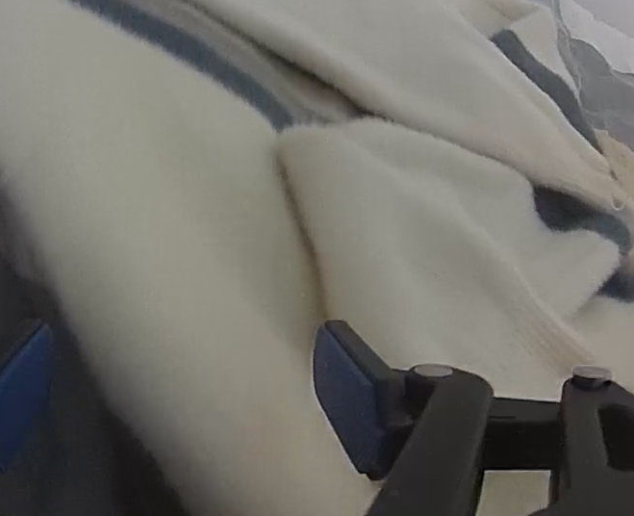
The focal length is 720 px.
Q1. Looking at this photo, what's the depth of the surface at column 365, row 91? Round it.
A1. That's 0.37 metres.

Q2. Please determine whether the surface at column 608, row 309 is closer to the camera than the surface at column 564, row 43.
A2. yep

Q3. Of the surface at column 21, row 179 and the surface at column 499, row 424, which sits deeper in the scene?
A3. The surface at column 21, row 179 is further.

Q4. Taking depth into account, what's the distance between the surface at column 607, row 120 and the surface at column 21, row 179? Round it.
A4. Estimated: 0.52 metres.

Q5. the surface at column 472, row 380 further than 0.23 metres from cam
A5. nope

